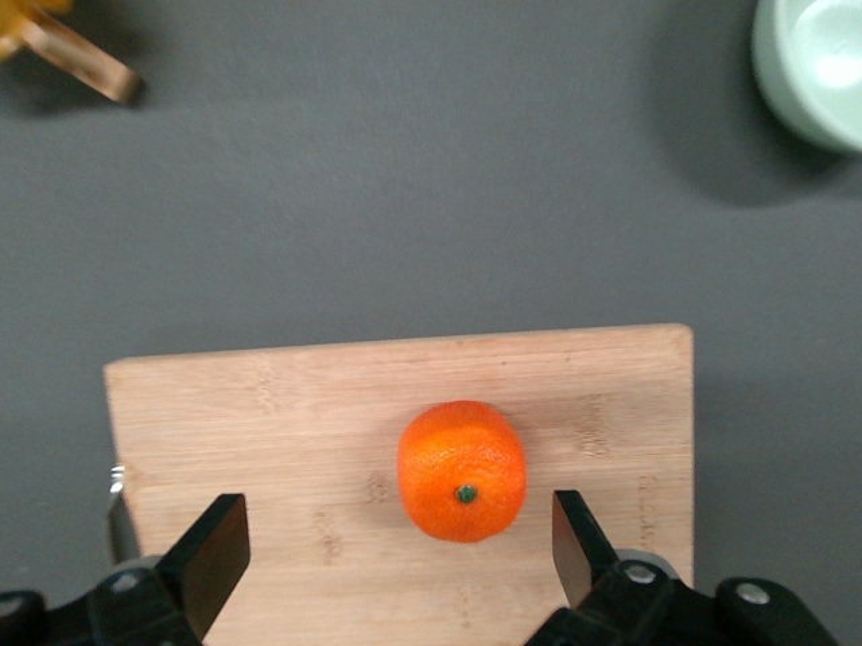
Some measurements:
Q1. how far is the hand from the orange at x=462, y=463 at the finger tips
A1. About 79 mm.

